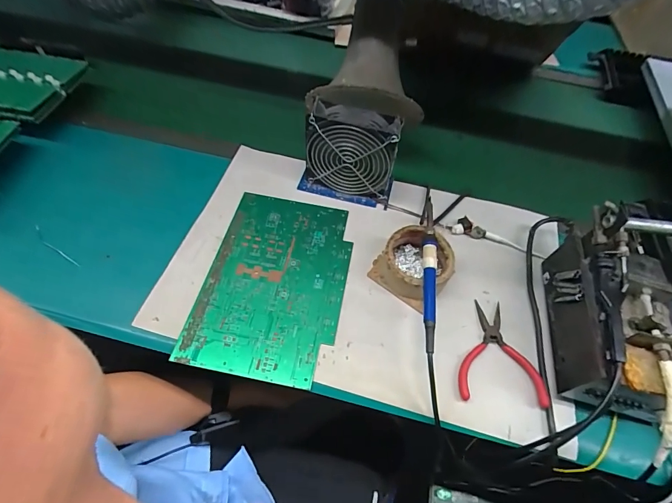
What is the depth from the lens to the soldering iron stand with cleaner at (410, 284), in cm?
45.6
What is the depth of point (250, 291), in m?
0.454
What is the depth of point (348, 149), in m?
0.481
